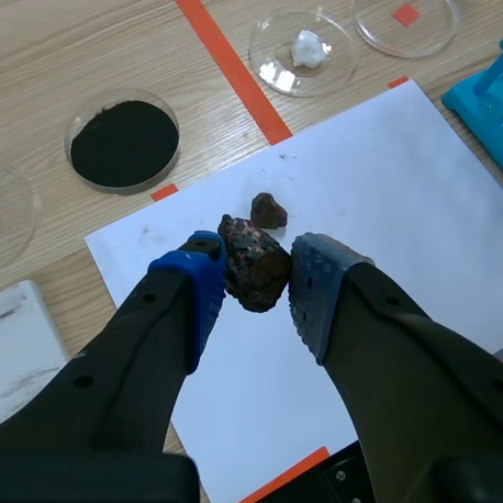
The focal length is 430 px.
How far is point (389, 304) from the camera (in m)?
0.098
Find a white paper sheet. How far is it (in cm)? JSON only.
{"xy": [382, 177], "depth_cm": 32.7}
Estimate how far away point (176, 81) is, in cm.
35.4
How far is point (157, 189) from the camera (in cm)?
32.2
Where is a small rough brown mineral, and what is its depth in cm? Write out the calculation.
Location: (257, 261)
Edges: (251, 223), (265, 311)
Apparent size = sqrt((265 - 251)**2 + (311 - 223)**2) = 89 px
True size ~ 2.8 cm
Depth = focal length * true size / apparent size = 430 * 2.8 / 89 = 13.5 cm
